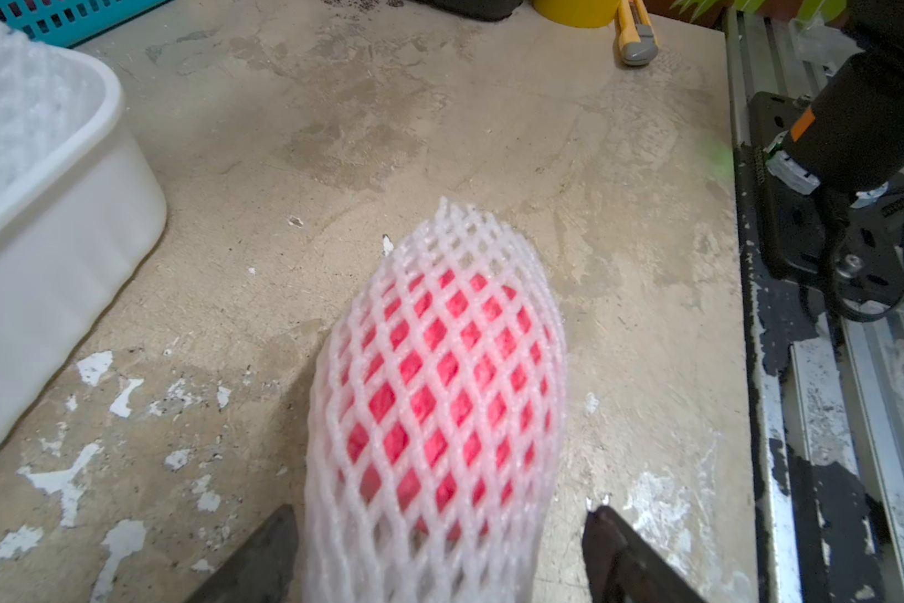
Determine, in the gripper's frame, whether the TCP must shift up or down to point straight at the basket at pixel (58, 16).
It's up.
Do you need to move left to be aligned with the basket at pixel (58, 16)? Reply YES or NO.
YES.
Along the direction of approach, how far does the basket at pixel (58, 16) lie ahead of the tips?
Something like 27.6 cm.
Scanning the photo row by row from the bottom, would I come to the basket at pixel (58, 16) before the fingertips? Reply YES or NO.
NO.
